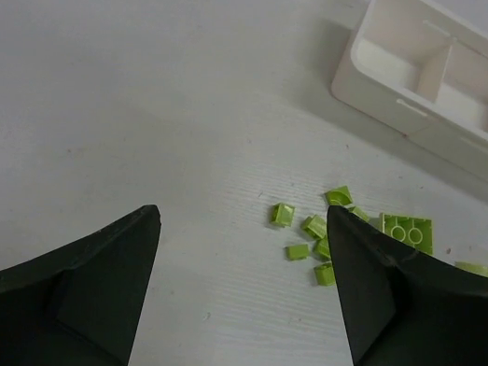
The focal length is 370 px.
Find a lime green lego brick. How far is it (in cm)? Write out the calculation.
Pixel: (338, 196)
Endpoints: (328, 201), (350, 193)
Size in the image = √((350 - 328)² + (201 - 193)²) = 23 px
Physical size ≈ 1.9 cm
Distance from the camera = focal length × physical size / size in the image = 370 × 1.9 / 23 = 30.6 cm
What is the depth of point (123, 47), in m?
0.29
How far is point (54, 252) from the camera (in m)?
0.10
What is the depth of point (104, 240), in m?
0.10
